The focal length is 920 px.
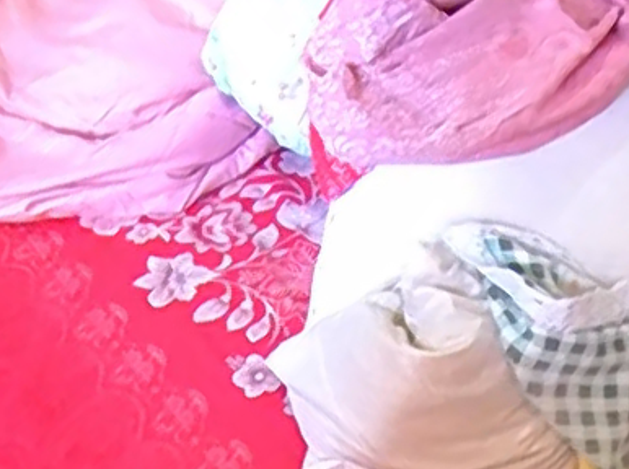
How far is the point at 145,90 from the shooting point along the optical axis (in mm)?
1075

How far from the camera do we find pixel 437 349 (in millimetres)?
733

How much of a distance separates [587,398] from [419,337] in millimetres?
146

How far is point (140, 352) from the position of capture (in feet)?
3.009

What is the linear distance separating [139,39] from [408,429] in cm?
58.9

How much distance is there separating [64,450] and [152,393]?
9.3cm

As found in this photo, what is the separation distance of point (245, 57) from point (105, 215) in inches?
9.37

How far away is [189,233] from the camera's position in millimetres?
1038

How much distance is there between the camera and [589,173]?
0.826 metres

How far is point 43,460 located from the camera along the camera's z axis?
0.818 m

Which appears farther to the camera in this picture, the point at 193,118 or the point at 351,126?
the point at 193,118

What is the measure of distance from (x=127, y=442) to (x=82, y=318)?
0.168 meters

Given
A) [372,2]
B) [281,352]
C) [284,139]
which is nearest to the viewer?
[372,2]

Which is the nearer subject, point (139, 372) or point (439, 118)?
point (439, 118)

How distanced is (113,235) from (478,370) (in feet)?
1.579

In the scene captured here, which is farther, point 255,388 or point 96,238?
point 96,238

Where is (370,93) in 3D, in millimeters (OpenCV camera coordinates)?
(49, -124, 800)

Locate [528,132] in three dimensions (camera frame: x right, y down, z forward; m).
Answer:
(0.189, -0.090, 0.796)

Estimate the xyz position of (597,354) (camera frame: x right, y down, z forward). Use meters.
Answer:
(0.227, 0.096, 0.730)

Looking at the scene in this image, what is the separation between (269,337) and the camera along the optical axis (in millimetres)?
927

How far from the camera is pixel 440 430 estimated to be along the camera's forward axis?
0.736 meters

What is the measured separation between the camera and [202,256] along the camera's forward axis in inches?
40.04

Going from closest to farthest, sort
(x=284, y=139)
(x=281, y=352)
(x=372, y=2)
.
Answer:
(x=372, y=2) → (x=281, y=352) → (x=284, y=139)
